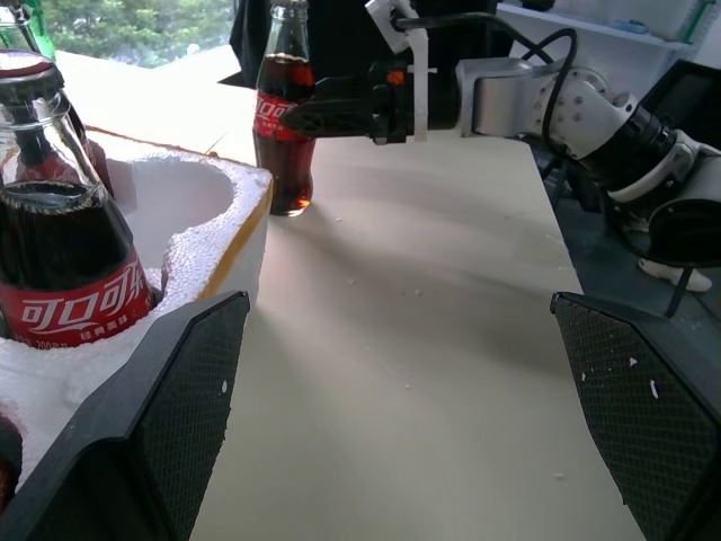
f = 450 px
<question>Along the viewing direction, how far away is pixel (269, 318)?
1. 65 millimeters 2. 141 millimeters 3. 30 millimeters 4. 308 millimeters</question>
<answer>4. 308 millimeters</answer>
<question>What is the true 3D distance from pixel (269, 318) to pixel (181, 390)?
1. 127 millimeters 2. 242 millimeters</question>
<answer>2. 242 millimeters</answer>
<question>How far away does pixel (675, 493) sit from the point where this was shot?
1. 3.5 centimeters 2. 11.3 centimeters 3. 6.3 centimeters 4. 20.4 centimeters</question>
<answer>3. 6.3 centimeters</answer>
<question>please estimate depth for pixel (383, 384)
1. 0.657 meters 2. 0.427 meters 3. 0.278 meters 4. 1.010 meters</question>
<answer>3. 0.278 meters</answer>
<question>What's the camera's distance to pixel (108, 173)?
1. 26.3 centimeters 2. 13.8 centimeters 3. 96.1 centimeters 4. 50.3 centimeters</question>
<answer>1. 26.3 centimeters</answer>
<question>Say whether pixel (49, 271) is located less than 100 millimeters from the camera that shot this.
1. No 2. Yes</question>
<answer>1. No</answer>
